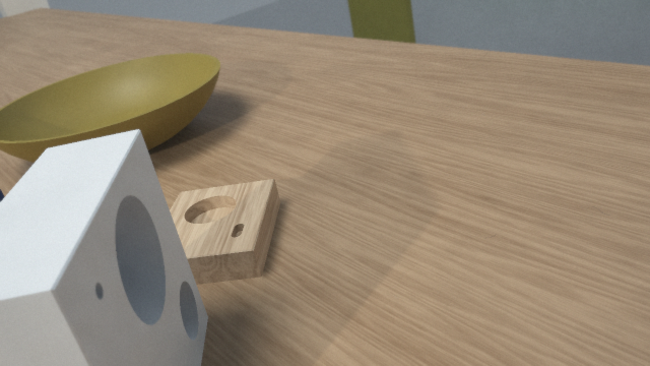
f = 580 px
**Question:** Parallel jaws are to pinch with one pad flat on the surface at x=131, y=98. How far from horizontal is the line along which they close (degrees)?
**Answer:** 53 degrees

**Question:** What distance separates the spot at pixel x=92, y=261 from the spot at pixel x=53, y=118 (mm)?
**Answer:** 363 millimetres

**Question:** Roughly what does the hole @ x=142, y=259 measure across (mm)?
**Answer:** 38 millimetres

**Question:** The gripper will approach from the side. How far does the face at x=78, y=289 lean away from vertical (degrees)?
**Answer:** 0 degrees

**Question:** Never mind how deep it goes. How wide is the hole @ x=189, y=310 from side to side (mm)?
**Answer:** 21 millimetres

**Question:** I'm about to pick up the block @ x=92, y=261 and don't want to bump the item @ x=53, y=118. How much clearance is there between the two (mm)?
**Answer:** 149 millimetres

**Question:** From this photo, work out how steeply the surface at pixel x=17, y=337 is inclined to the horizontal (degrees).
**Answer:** 90 degrees

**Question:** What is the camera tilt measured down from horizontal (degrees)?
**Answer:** 27 degrees

